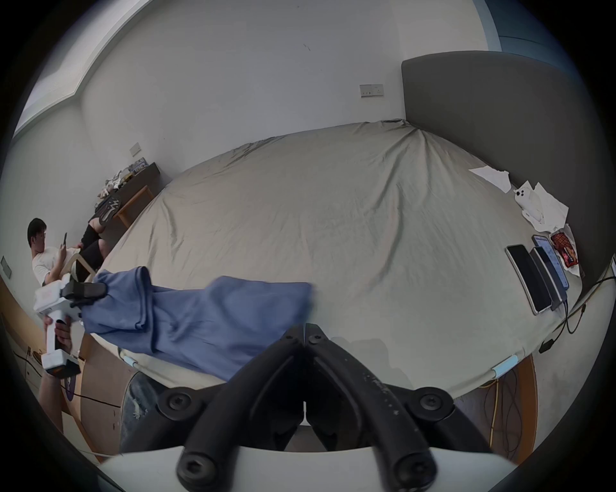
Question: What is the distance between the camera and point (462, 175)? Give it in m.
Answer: 0.42

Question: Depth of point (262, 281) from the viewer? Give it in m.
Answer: 0.30

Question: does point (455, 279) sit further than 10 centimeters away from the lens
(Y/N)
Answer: Y.

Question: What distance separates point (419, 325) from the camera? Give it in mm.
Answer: 204

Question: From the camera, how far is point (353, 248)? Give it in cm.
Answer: 32

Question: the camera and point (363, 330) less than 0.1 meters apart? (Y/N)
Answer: N.

